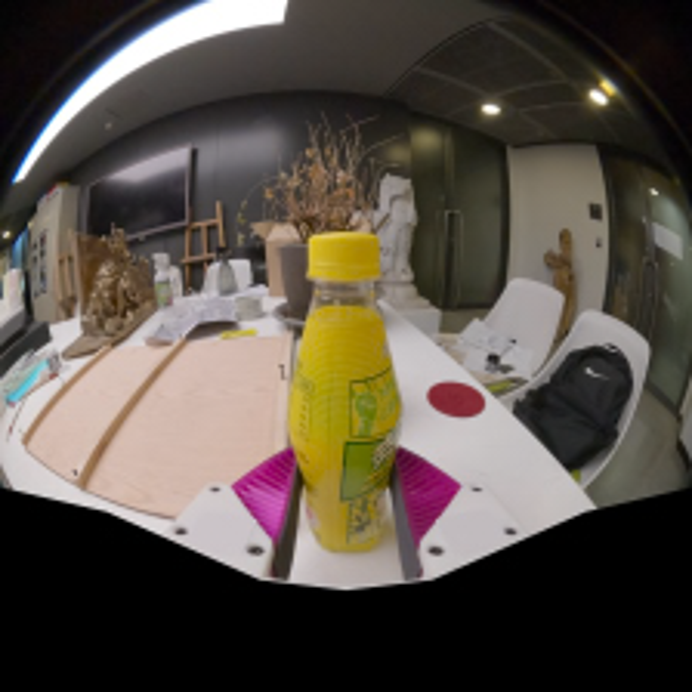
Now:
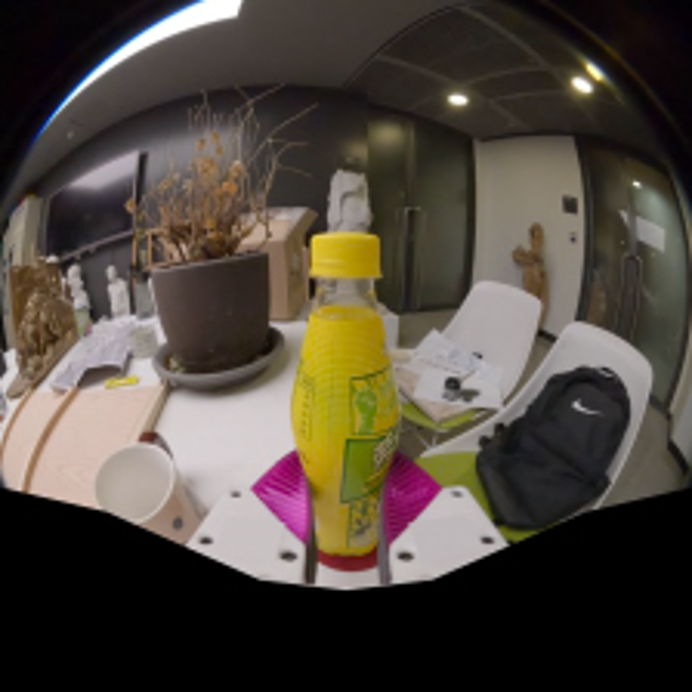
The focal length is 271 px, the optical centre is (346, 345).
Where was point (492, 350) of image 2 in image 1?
[524, 338]
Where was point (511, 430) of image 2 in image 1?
[539, 392]
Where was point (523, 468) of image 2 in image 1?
[549, 417]
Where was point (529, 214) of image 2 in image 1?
[559, 219]
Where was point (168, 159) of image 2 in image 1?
[221, 155]
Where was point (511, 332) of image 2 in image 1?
[539, 320]
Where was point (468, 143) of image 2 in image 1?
[501, 150]
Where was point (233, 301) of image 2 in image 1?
hidden
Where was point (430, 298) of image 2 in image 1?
[468, 297]
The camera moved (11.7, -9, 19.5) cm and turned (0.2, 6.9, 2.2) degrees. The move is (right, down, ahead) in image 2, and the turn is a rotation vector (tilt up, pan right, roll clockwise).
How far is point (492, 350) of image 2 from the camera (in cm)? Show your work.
Match in image 1: (524, 338)
Lens distortion: too large to triangulate
Estimated depth ≈ 99.7 cm
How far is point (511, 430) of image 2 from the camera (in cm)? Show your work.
Match in image 1: (539, 392)
Lens distortion: too large to triangulate
Estimated depth ≈ 58.2 cm
